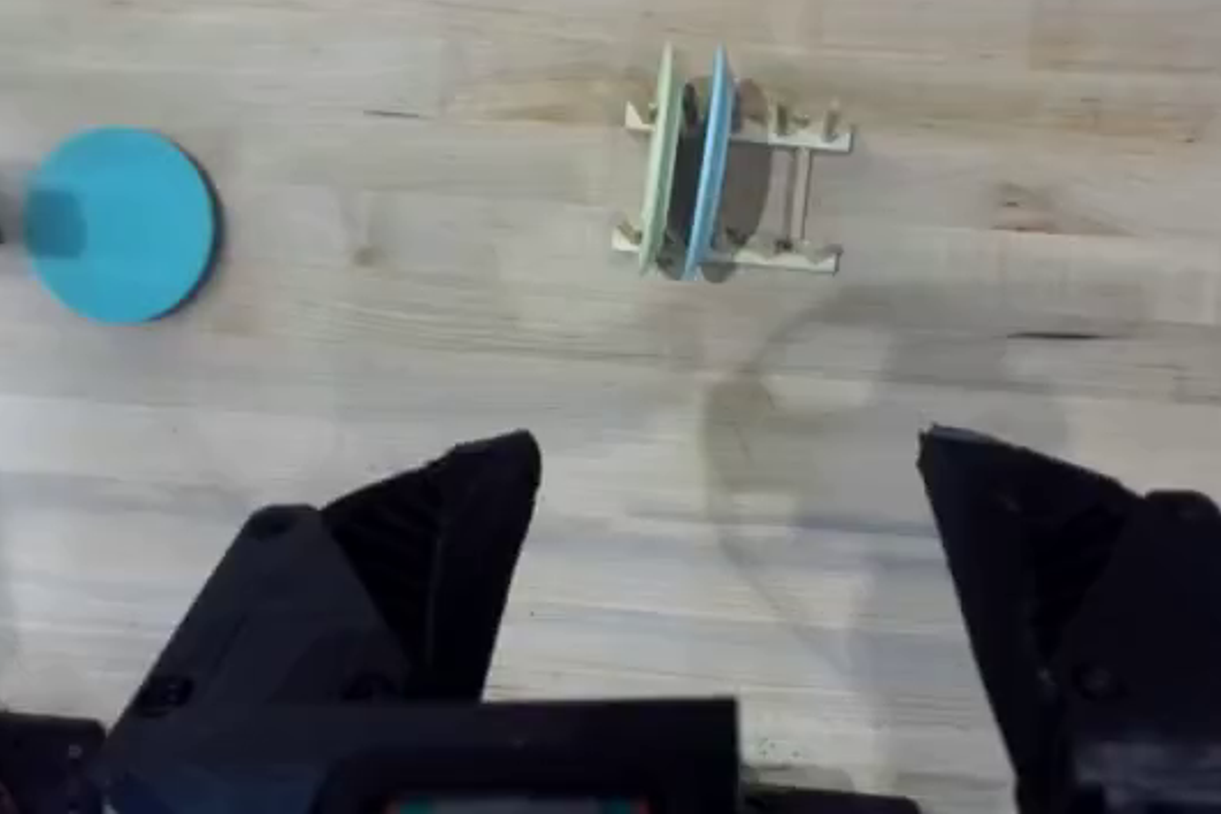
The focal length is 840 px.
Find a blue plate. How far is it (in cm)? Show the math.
Position in the image: (118, 212)
Endpoints: (120, 129), (120, 320)
Size in pixels = 320 - 129 = 191 px
Real size ≈ 11.2 cm
Depth = focal length × real size / size in pixels = 840 × 11.2 / 191 = 49.3 cm
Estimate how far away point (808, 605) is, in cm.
49.3
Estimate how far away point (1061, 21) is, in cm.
47.3
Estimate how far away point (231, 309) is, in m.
0.502
